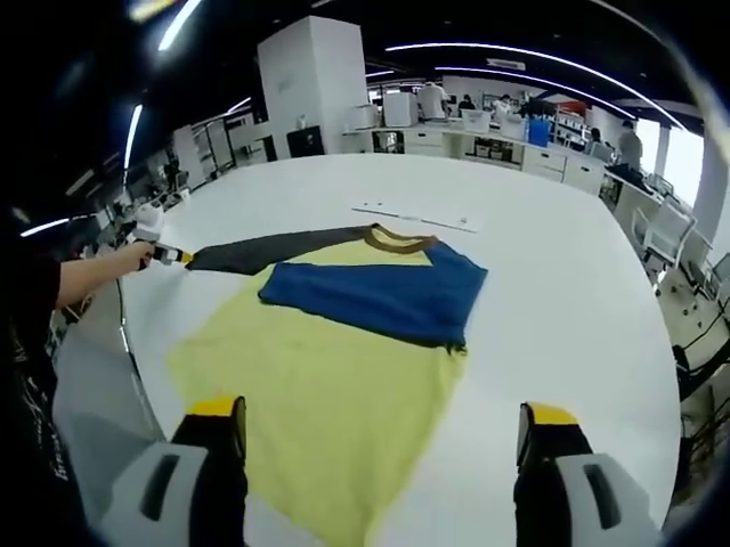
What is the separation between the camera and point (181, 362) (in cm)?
25.4

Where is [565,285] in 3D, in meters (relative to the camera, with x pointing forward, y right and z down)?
(0.298, 0.296, -0.010)

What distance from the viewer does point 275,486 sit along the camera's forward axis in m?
0.15

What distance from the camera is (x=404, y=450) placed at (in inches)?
6.93

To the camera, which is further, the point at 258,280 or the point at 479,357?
the point at 258,280

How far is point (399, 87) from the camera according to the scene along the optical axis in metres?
4.11

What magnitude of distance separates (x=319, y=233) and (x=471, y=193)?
407 millimetres

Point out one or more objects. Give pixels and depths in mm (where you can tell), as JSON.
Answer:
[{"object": "thin flat white sheet", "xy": [415, 217], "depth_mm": 481}, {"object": "white pillar", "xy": [307, 79]}, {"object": "grey sleeve", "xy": [267, 247], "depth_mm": 444}, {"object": "white table", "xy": [570, 285], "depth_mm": 296}]

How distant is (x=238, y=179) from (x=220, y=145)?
208.87 inches

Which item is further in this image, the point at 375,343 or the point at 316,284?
the point at 316,284

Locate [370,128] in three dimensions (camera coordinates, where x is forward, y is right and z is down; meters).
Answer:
(2.123, -0.086, -1.736)

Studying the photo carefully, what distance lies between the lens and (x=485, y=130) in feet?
5.45

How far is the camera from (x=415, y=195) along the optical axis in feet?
1.87

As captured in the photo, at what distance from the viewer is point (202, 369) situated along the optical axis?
0.25m

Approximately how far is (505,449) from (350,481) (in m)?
0.14

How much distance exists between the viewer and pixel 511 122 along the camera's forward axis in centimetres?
152.8

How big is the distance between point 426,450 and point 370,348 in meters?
0.13

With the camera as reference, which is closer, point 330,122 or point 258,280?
point 258,280
